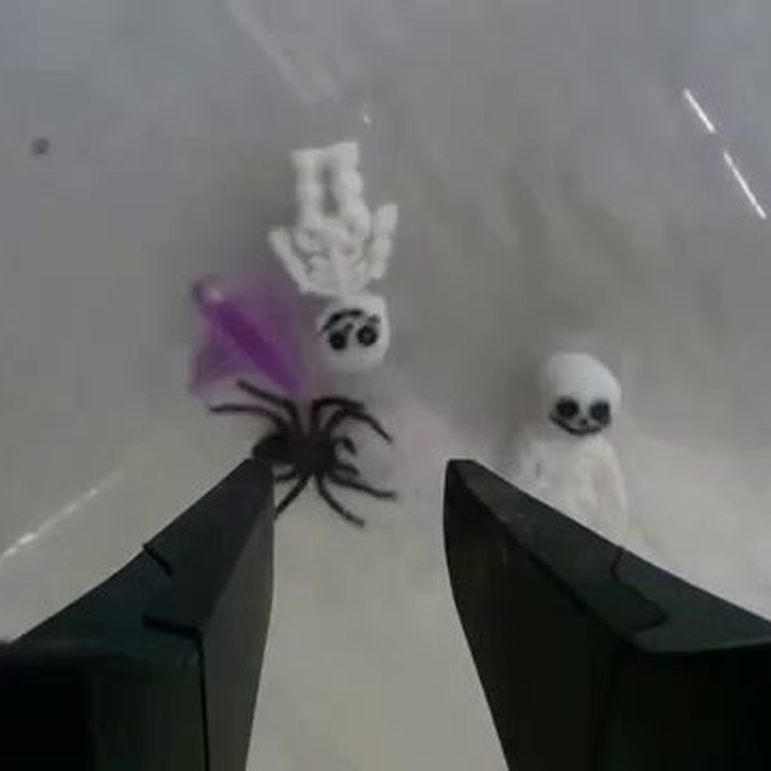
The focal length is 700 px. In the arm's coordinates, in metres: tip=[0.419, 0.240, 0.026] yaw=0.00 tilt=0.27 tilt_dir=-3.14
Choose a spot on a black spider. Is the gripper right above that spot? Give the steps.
Black spider: pixel (311, 446)
Where the gripper would land: (395, 452)
Offset right in the picture: about -0.016 m
Offset up in the picture: about 0.000 m
Picture right, in the arm's axes = (cos(yaw), sin(yaw)) = (cos(0.00), sin(0.00)) = (1.000, 0.000)
Picture up, in the arm's axes = (-sin(yaw), cos(yaw)) = (0.000, 1.000)
Move = offset right * picture right + offset up * picture up = -0.016 * (1.000, 0.000) + 0.000 * (0.000, 1.000) = (-0.016, 0.000) m
Target = tip + move = (0.419, 0.240) + (-0.016, 0.000) = (0.403, 0.240) m
Distance to move = sqrt((-0.016)^2 + 0.000^2) = 0.016 m
Lined up (within 0.02 m)? 0.016 < 0.02, so yes
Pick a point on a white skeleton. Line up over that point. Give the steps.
White skeleton: pixel (335, 243)
Where the gripper would land: (395, 452)
Offset right in the picture: about -0.011 m
Offset up in the picture: about 0.038 m
Picture right, in the arm's axes = (cos(yaw), sin(yaw)) = (cos(0.00), sin(0.00)) = (1.000, 0.000)
Picture up, in the arm's axes = (-sin(yaw), cos(yaw)) = (0.000, 1.000)
Move = offset right * picture right + offset up * picture up = -0.011 * (1.000, 0.000) + 0.038 * (0.000, 1.000) = (-0.011, 0.038) m
Target = tip + move = (0.419, 0.240) + (-0.011, 0.038) = (0.408, 0.278) m
Distance to move = sqrt((-0.011)^2 + 0.038^2) = 0.040 m
Lined up before moving (within 0.02 m)? 0.040 >= 0.02, so no
